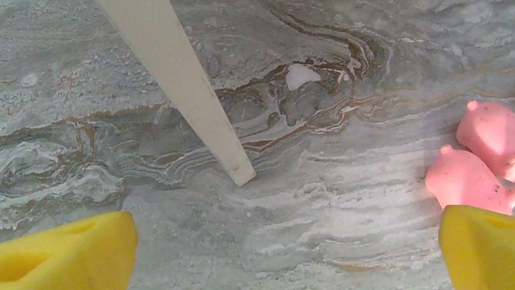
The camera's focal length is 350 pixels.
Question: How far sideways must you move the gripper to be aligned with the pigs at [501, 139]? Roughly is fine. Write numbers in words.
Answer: Eleven centimetres right.

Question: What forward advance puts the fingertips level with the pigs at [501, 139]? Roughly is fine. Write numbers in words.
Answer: Eight centimetres.

